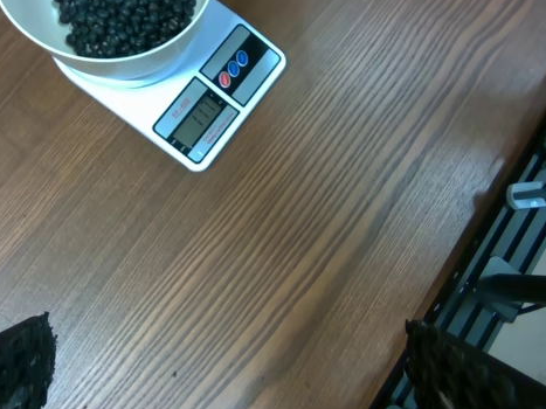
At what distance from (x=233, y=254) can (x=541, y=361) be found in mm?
328

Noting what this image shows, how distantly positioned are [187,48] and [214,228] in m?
0.169

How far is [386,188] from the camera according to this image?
1.311 feet

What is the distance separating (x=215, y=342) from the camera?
13.62 inches

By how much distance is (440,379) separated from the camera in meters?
0.088

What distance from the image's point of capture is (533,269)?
413 millimetres

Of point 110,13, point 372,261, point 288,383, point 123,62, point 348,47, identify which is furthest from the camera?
point 348,47

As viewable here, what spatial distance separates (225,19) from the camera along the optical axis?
0.369 metres

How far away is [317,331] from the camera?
366mm

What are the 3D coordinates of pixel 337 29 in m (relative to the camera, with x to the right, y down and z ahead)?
(0.068, -0.189, 0.416)

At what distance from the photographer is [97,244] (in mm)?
338

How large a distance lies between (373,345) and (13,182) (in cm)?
37.5

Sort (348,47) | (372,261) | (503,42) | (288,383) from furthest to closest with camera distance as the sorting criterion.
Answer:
(503,42), (348,47), (372,261), (288,383)

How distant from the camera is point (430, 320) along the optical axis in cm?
38.0

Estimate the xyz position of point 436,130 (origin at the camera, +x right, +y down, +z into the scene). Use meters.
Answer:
(0.173, -0.079, 0.420)

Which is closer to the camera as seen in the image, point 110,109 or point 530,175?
point 110,109

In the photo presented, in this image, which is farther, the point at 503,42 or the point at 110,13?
the point at 503,42

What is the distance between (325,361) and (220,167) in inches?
8.30

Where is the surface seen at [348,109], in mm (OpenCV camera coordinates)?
(78, -99, 405)

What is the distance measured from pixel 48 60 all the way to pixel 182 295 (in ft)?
0.870

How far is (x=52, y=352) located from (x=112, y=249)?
0.870 feet

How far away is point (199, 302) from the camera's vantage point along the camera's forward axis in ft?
1.143
